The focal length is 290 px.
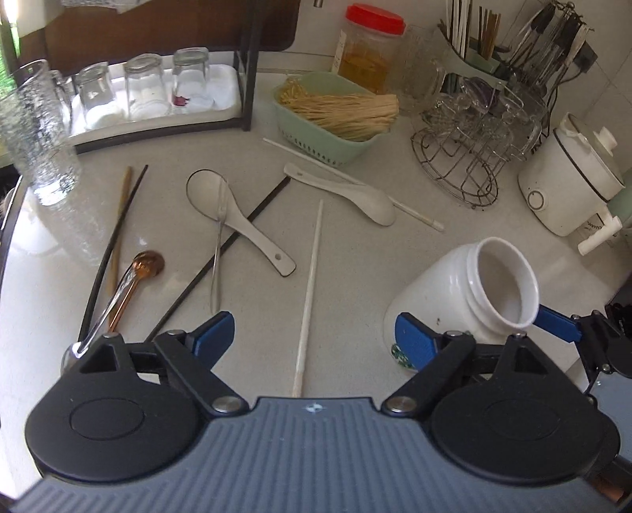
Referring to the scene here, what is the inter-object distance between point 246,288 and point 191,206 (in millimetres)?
110

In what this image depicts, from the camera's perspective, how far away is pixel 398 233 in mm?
335

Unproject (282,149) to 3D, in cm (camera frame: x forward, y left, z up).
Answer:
(36.2, 4.2, 12.7)

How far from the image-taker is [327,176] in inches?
13.89

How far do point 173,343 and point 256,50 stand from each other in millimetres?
313

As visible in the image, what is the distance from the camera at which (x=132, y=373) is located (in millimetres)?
63

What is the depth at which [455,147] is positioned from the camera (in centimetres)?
46.2

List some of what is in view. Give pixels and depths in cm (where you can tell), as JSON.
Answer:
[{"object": "black chopstick", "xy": [229, 243], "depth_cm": 27.9}, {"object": "red-lidded jar", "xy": [371, 52], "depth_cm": 37.4}, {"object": "white electric pot", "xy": [568, 185]}, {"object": "wire glass rack", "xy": [467, 158]}, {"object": "white chopstick", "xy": [309, 292], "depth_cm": 27.4}, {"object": "tall glass", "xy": [34, 134]}]

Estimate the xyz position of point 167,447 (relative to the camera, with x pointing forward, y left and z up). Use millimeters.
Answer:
(42, 28, -38)

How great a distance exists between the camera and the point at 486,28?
0.35 meters

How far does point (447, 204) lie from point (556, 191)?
24.0 cm

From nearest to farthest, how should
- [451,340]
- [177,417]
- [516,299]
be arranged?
1. [177,417]
2. [451,340]
3. [516,299]

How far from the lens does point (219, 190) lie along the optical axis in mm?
286

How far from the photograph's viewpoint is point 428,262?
0.33 metres

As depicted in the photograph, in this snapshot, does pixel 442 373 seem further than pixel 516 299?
No

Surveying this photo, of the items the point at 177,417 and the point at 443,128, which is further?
the point at 443,128

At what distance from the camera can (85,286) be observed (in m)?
0.22

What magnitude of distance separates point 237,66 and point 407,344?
19.08 inches
